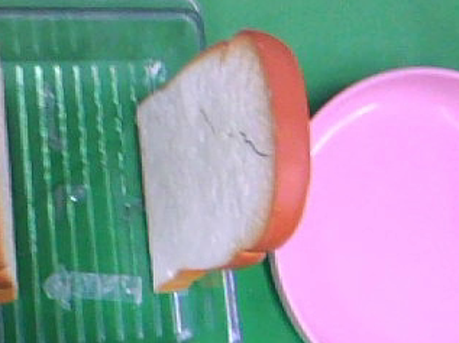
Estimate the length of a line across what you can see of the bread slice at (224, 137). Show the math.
Real size ≈ 10.0 cm
Opposite edges: (216, 45), (236, 267)
Size in pixels = sqrt((236 - 216)^2 + (267 - 45)^2) = 223 px
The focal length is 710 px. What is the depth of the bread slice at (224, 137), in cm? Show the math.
Depth = focal length * real size / size in pixels = 710 * 10.0 / 223 = 31.8 cm
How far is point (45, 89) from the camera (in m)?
0.403
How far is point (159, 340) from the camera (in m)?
0.399
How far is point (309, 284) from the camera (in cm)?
41.5
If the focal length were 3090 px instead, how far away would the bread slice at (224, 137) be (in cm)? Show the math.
Depth = focal length * real size / size in pixels = 3090 * 10.0 / 223 = 138.6 cm
